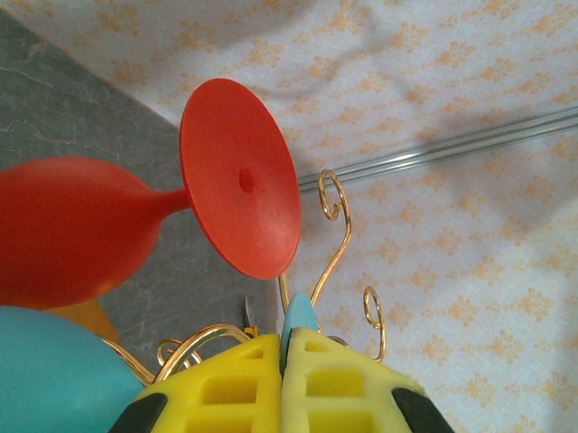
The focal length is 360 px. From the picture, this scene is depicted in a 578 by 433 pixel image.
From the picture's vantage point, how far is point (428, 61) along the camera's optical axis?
1.765 ft

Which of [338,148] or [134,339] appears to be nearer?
[134,339]

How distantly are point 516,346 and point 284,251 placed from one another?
700mm

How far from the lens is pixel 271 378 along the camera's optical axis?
6.7 cm

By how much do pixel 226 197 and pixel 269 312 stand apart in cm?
74.4

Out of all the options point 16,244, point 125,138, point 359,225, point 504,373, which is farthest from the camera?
point 359,225

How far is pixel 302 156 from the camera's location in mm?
801

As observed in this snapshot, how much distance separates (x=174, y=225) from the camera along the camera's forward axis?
59.0cm

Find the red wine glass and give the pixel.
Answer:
(239, 180)

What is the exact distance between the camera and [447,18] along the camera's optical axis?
463mm

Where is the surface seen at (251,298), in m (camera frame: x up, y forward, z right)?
(-0.174, 0.765, -0.071)

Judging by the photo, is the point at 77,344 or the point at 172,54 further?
the point at 172,54

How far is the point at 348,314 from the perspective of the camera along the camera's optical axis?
79.9cm

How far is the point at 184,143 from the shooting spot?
10.1 centimetres

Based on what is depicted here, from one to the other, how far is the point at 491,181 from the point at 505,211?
68 millimetres

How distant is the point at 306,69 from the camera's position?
0.539 metres

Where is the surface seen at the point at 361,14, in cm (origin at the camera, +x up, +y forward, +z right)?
(25.9, 45.0, 9.8)

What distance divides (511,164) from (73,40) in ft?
2.605
